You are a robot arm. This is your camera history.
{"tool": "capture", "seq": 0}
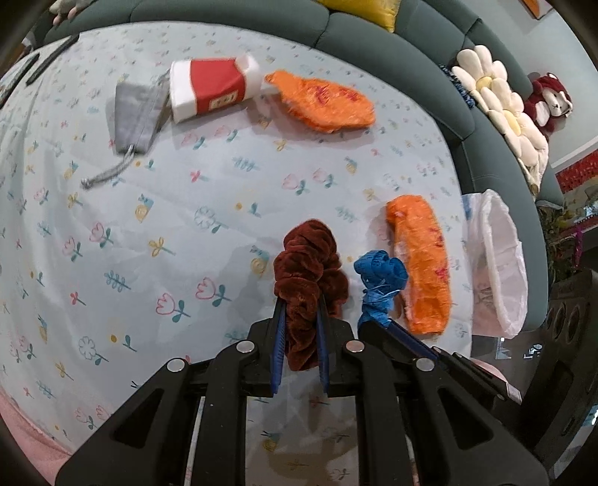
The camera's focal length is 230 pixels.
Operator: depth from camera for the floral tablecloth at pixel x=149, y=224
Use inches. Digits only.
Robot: 5.6
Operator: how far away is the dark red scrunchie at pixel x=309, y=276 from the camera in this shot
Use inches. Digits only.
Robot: 4.9
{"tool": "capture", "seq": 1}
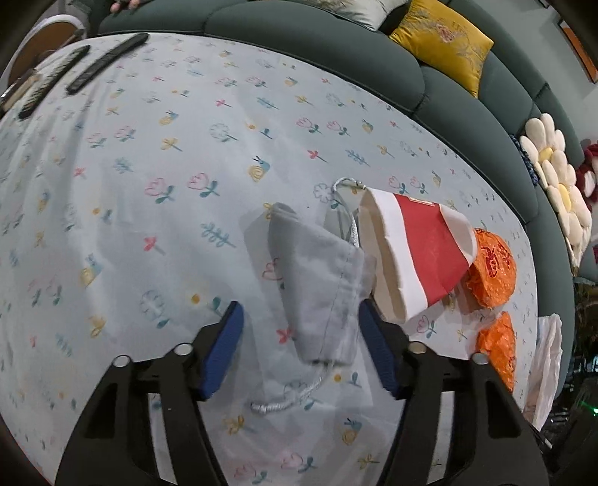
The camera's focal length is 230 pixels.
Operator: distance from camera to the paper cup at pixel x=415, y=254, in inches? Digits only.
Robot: 5.2
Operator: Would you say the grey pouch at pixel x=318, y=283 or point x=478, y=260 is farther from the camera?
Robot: point x=478, y=260
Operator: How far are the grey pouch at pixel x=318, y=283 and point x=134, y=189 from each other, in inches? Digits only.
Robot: 5.5
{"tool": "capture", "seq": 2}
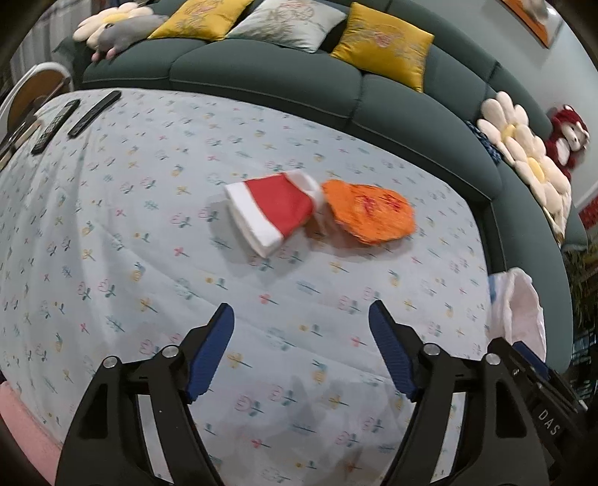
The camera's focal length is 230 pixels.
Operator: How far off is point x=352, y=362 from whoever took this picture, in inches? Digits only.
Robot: 7.9
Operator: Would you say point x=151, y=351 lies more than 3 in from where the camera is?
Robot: yes
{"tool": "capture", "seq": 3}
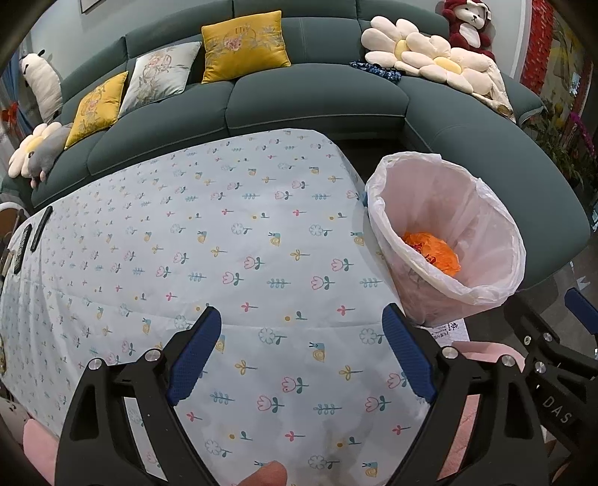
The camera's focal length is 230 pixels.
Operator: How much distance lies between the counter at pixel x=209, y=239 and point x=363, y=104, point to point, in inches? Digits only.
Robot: 29.7
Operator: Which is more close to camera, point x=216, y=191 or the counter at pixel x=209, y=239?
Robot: counter at pixel x=209, y=239
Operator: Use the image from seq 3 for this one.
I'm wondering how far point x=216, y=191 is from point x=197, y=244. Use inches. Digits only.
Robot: 3.9
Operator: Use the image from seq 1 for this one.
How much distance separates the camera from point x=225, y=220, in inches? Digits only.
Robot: 5.5
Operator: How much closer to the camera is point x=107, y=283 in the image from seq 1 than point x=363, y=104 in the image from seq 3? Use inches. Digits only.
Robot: 24.1
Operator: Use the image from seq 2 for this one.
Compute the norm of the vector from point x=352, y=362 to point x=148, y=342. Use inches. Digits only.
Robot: 7.7
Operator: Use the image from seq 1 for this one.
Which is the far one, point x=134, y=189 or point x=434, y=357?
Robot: point x=134, y=189
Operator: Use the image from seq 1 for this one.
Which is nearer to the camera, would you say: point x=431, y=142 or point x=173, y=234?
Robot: point x=173, y=234
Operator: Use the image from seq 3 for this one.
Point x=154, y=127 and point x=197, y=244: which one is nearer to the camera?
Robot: point x=197, y=244
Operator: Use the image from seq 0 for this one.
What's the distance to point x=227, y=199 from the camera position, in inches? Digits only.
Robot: 6.6
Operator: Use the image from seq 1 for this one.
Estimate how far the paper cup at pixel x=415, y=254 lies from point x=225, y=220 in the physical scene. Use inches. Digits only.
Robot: 4.8
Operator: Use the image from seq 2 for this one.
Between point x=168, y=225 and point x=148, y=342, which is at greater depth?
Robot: point x=168, y=225
